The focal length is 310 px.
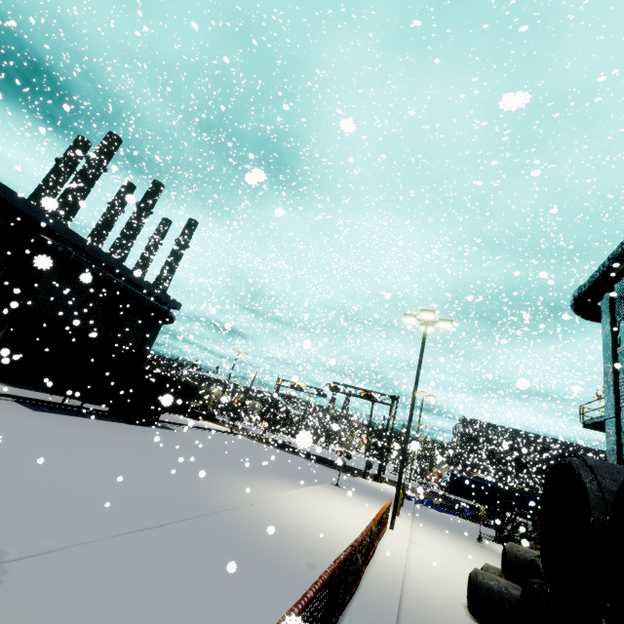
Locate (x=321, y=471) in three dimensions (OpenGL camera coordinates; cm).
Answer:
(84, -1445, -2828)

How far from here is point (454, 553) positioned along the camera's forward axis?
43.5 ft

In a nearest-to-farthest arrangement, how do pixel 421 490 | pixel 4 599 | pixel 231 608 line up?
pixel 4 599 < pixel 231 608 < pixel 421 490

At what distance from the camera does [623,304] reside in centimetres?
1593

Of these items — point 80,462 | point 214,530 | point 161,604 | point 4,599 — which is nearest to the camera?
point 4,599

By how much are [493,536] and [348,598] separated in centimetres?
2034

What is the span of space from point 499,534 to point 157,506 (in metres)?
19.8

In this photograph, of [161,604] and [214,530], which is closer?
[161,604]

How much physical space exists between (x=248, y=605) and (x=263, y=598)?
1.48 feet

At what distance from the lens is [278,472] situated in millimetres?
20500

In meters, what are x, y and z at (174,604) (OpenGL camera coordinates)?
(-1.99, -4.23, -4.50)

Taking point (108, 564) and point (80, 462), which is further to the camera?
point (80, 462)

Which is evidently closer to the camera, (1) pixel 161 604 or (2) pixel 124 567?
(1) pixel 161 604

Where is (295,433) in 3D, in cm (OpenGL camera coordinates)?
(-398, -3001, -7712)

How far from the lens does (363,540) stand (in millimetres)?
6754

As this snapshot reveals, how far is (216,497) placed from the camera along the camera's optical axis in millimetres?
11062

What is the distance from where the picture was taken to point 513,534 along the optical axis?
60.3 feet

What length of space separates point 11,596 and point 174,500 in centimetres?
619

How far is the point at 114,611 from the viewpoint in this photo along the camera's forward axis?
13.2 ft

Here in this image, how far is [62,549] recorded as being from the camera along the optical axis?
4965 millimetres

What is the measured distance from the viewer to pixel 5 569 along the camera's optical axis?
164 inches

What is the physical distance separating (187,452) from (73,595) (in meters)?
14.6

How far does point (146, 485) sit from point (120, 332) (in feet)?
68.8
